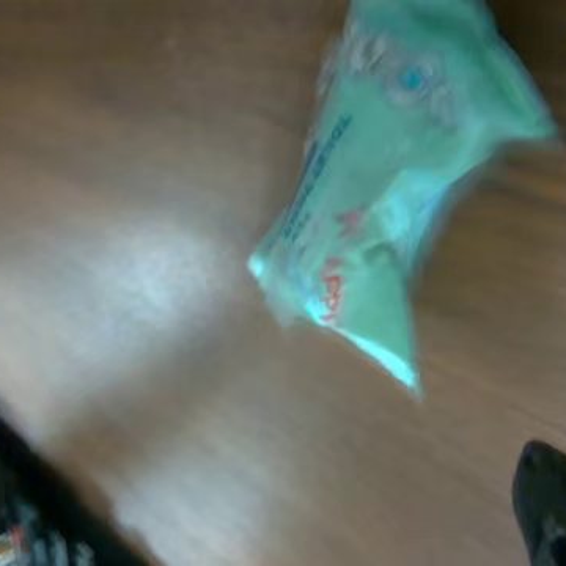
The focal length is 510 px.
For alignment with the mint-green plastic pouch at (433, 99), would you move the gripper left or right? Right, no doubt.
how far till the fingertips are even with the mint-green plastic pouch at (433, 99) 6 centimeters from the fingertips.
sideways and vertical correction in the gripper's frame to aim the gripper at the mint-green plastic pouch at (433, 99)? It's 5 centimeters right and 6 centimeters up in the gripper's frame.
